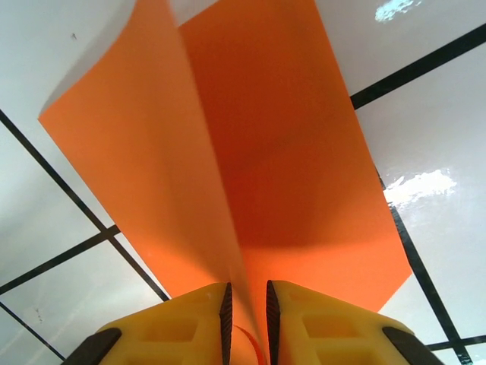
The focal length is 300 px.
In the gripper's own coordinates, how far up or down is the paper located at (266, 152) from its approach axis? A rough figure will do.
The gripper should go 0.04 meters up.
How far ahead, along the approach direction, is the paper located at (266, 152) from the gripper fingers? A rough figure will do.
0.02 meters or so.
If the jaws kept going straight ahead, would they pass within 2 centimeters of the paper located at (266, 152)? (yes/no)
No
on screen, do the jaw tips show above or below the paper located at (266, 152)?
In the picture, the jaw tips are below the paper located at (266, 152).
